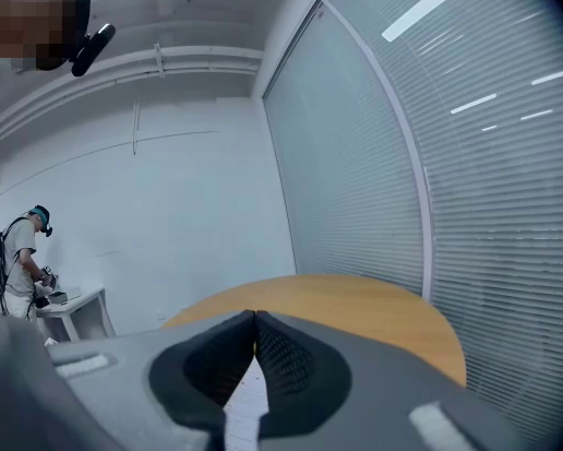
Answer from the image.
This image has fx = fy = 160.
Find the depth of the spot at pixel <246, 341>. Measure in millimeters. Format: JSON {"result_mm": 93}
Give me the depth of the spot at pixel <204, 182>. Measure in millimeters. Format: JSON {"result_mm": 1471}
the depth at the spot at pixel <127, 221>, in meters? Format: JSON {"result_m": 1.158}
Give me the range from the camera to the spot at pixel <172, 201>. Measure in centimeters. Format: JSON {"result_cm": 134.5}
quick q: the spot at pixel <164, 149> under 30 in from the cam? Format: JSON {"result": false}
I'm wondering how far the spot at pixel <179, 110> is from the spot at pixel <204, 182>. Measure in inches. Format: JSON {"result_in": 38.1}
